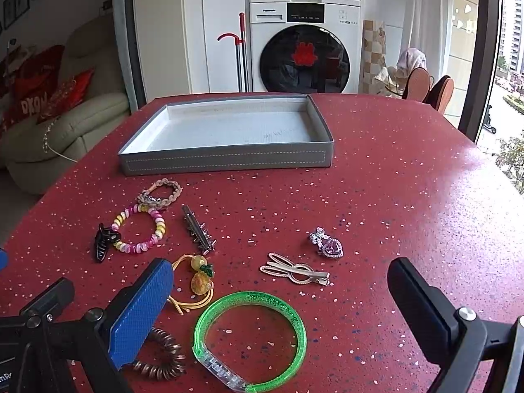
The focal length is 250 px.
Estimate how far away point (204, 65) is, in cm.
129.7
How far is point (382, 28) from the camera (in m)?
1.164
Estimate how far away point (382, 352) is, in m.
0.139
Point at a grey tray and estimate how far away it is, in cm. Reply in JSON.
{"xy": [228, 158], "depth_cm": 31.0}
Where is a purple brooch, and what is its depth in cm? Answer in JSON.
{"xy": [328, 245], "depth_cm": 21.3}
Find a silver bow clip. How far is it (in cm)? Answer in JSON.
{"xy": [295, 271], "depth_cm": 19.7}
